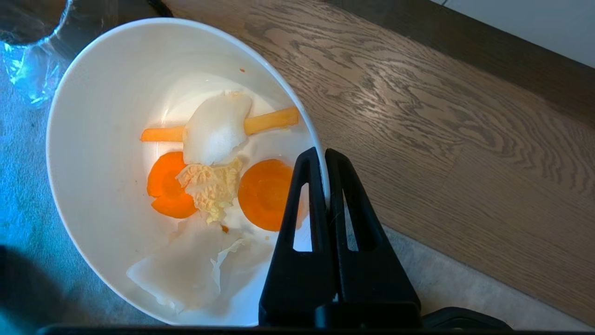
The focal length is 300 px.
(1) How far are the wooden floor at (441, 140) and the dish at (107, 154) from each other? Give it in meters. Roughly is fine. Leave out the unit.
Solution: 0.72
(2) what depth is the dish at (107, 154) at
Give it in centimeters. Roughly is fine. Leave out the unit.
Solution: 14
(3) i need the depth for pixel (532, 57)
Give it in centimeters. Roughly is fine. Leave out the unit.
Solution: 67
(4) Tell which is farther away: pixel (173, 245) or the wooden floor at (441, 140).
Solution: wooden floor at (441, 140)
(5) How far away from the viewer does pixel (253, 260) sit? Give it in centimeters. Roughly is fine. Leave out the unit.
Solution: 15
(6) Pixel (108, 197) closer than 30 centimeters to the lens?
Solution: Yes.
